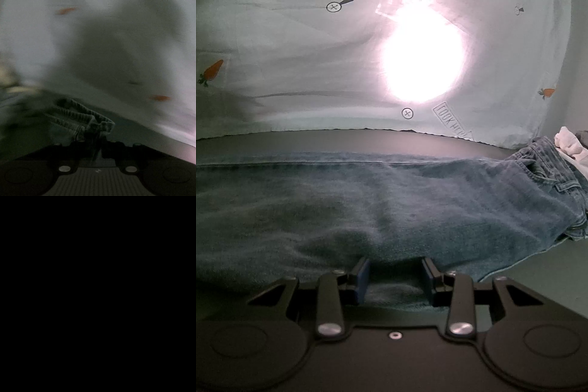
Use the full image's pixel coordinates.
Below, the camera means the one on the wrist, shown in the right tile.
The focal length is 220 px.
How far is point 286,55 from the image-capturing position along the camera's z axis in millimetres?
344

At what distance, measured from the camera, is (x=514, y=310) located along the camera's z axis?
58 mm

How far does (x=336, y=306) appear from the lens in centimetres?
6.6

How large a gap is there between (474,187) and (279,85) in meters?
0.418

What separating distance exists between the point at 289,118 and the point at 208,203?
1.003ft

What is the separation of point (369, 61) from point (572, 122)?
2.059 ft

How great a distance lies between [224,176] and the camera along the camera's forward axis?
0.223 metres

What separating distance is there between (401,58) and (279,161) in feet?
1.096

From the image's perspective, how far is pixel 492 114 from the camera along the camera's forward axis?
0.532 meters

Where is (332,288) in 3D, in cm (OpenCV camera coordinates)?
(-2.3, 3.5, 7.8)

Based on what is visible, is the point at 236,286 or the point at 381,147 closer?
the point at 236,286

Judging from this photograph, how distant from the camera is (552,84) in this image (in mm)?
486

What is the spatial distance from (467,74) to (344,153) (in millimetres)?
384

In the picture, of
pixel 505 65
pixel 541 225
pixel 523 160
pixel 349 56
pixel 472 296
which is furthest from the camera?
pixel 505 65

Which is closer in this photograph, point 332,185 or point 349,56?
point 332,185

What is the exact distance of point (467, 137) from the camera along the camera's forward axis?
549 millimetres

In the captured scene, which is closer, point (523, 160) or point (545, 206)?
point (545, 206)

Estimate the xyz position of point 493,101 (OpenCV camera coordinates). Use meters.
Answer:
(0.268, -0.257, 0.512)

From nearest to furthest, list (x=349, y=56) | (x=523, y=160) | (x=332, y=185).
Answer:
(x=332, y=185) → (x=523, y=160) → (x=349, y=56)

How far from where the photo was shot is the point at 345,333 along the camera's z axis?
52 mm

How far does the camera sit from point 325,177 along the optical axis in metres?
0.256

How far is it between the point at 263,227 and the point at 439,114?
19.42 inches

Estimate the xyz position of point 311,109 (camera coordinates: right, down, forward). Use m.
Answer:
(-0.175, -0.190, 0.433)
